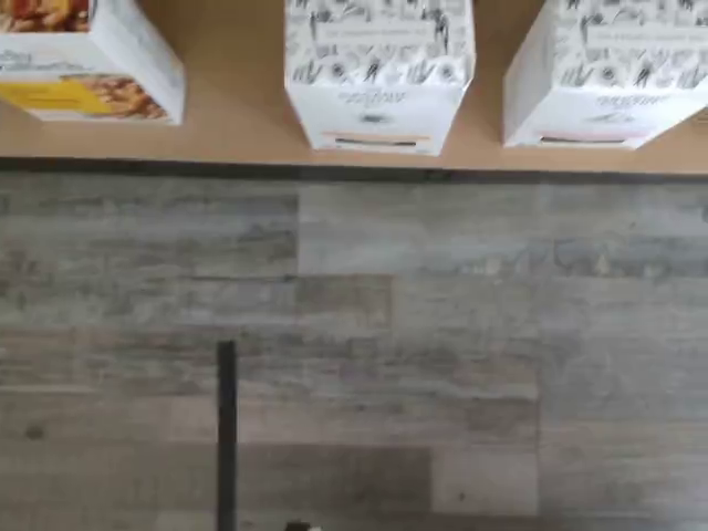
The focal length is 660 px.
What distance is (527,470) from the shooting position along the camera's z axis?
665 mm

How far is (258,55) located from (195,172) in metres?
0.140

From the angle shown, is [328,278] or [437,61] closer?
[437,61]

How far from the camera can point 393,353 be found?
2.223 feet

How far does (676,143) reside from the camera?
61.0 centimetres

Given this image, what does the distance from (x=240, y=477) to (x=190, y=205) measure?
0.282 m

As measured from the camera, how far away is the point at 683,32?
1.411 ft

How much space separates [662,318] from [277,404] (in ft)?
1.300

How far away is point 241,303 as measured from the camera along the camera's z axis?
0.685 metres

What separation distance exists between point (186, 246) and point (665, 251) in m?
0.487

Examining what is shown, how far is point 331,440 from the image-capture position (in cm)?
67.5

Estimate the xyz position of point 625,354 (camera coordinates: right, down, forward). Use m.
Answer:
(0.262, 0.077, 0.669)

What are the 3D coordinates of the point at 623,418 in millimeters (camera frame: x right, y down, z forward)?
(258, 140, 666)

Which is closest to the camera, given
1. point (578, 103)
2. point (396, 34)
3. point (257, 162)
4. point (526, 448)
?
point (396, 34)

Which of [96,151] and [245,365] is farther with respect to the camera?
[245,365]

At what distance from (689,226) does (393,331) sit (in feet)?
1.037

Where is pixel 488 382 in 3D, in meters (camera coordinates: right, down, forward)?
(0.126, 0.105, 0.672)

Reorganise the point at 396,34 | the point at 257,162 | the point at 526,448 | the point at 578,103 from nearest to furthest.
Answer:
1. the point at 396,34
2. the point at 578,103
3. the point at 257,162
4. the point at 526,448

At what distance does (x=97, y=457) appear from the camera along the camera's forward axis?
682mm

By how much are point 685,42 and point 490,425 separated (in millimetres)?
391

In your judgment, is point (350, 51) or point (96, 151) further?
point (96, 151)

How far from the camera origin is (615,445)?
664mm

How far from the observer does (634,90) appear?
0.438m
